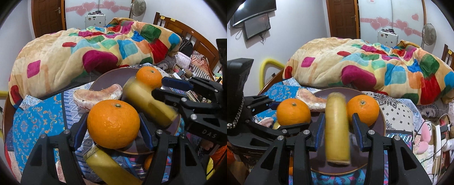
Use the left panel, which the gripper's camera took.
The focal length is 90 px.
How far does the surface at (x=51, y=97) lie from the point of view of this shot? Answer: The z-distance from the camera to the surface at (x=51, y=97) is 6.8 inches.
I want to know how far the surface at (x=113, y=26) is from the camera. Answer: The range from the camera to the surface at (x=113, y=26) is 31.0 inches.
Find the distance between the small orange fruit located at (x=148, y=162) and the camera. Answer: The distance between the lens and the small orange fruit located at (x=148, y=162) is 3.5 inches.
